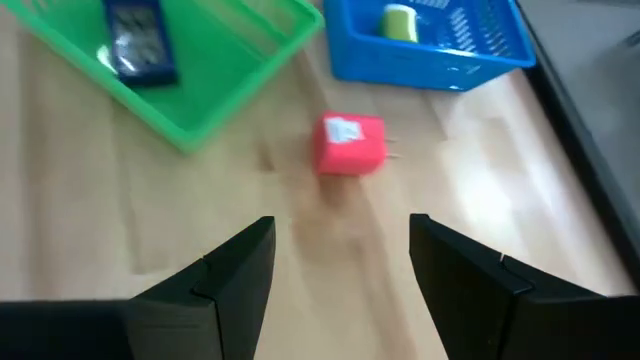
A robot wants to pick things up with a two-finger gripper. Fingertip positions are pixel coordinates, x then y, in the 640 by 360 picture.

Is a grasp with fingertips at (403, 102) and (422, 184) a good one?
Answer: No

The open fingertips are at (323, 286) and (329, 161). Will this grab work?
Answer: No

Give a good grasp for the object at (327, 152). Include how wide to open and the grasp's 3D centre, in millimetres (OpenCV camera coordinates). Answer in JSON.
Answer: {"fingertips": [[337, 106], [343, 203]], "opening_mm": 72, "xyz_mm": [15, -17, 222]}

